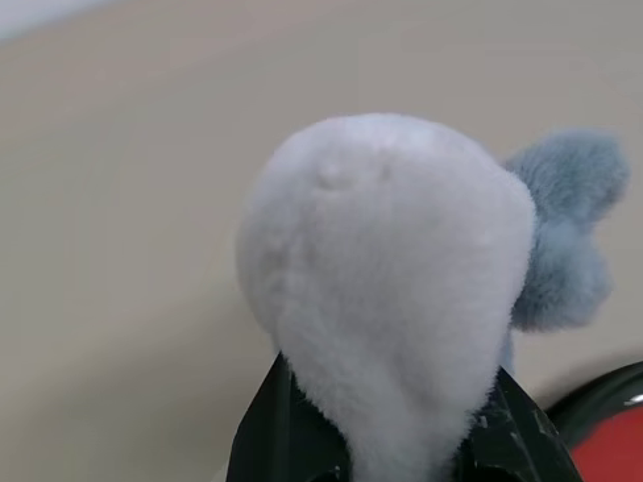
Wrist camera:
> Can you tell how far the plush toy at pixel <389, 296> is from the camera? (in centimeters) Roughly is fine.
About 6 centimeters from the camera.
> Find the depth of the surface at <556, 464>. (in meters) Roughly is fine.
Estimated at 0.06 meters.
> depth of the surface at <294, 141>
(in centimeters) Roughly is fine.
It's roughly 7 centimeters from the lens.
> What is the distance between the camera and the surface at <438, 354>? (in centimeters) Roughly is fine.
6 centimeters, roughly.
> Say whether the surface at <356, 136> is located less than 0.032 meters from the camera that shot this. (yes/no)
No
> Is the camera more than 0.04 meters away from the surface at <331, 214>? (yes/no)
Yes
